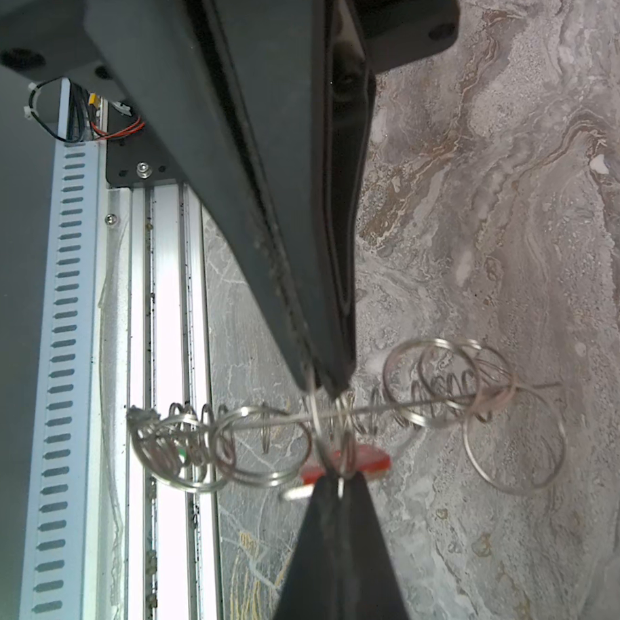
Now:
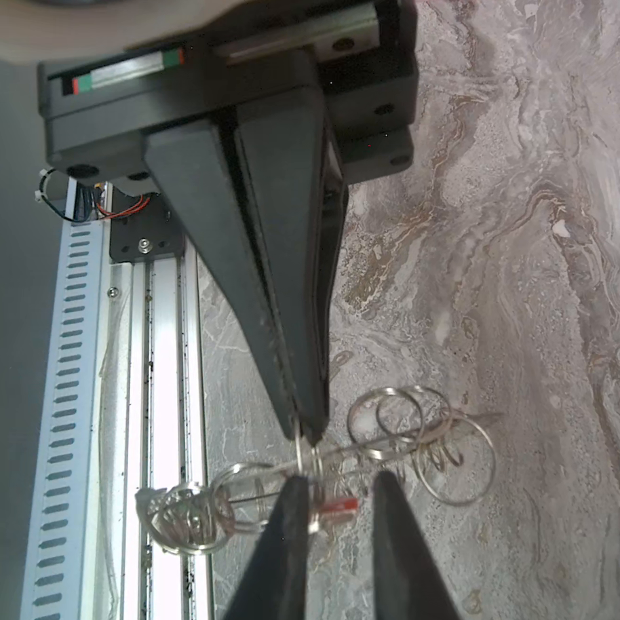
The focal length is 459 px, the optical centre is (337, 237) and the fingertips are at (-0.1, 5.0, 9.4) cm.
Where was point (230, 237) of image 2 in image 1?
[207, 129]
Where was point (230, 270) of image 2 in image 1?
[212, 177]
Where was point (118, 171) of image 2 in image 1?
[72, 60]
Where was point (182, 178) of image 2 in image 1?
[133, 50]
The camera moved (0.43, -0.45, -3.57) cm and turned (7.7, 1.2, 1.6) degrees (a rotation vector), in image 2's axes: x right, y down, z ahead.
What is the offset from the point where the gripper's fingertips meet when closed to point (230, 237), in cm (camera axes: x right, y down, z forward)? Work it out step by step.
Same point in image 1: (207, 129)
Lens distortion: small, but non-square pixels can throw off triangulation
Estimated depth ≈ 11.4 cm
Right of the camera = (x − centre x) × depth ÷ focal length = (230 − 337) × 11.4 ÷ 459 = -2.7 cm
Down from the camera = (y − centre y) × depth ÷ focal length = (237 − 237) × 11.4 ÷ 459 = 0.0 cm
Offset = (right, down, depth) − fingertips = (-2.7, 0.0, 11.4) − (-0.1, 5.0, 9.4) = (-2.6, -5.0, 2.0) cm
Between the fingers? no
